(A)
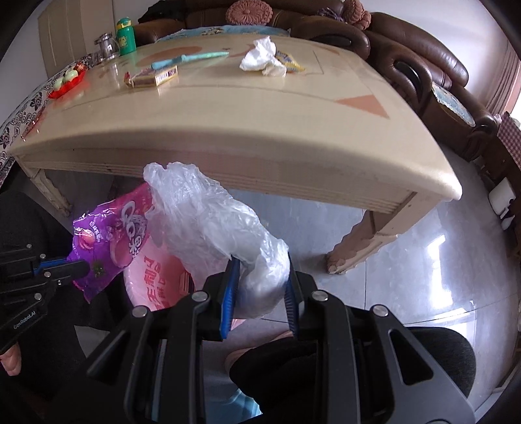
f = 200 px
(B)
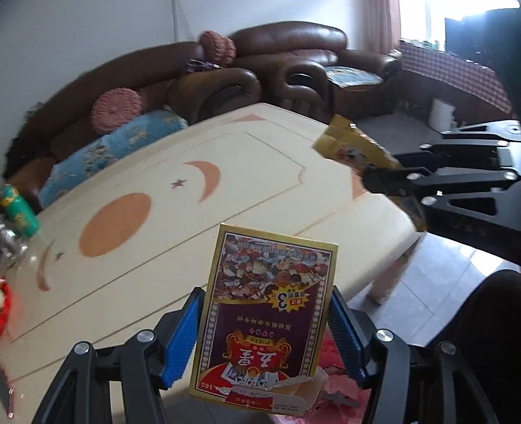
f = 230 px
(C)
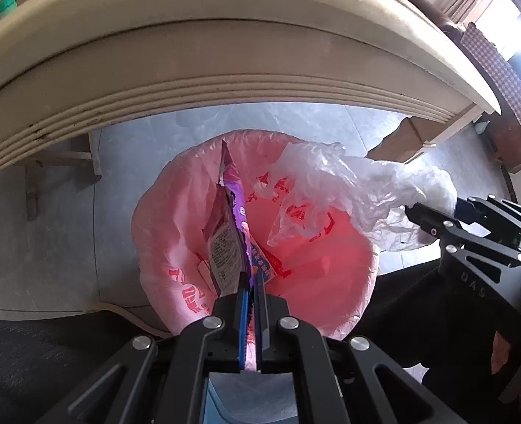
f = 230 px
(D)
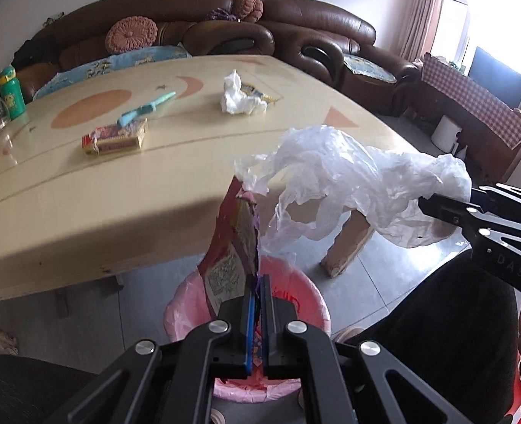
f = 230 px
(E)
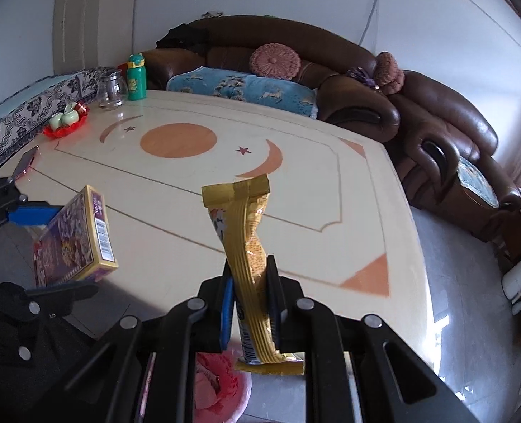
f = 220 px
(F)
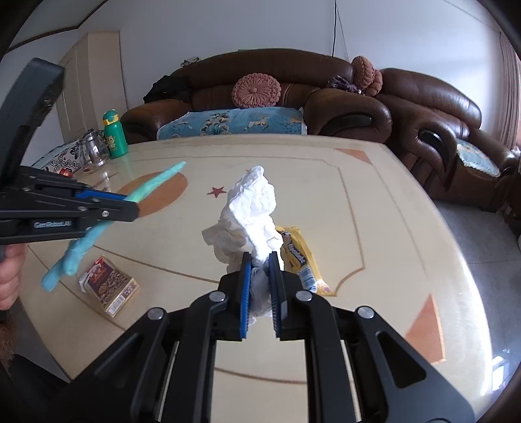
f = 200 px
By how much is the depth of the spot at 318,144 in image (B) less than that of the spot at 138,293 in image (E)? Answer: 9.2cm
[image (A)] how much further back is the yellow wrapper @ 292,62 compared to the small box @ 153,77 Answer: approx. 4.0cm
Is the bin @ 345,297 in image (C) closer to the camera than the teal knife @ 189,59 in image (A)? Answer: yes
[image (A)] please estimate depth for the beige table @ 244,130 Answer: approx. 19.7cm
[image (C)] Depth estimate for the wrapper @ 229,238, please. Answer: approx. 13.3cm
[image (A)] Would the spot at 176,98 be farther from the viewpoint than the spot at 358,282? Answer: no
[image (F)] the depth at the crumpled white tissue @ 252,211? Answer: approx. 10.8cm
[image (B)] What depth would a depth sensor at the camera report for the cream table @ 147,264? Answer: approx. 34.9cm
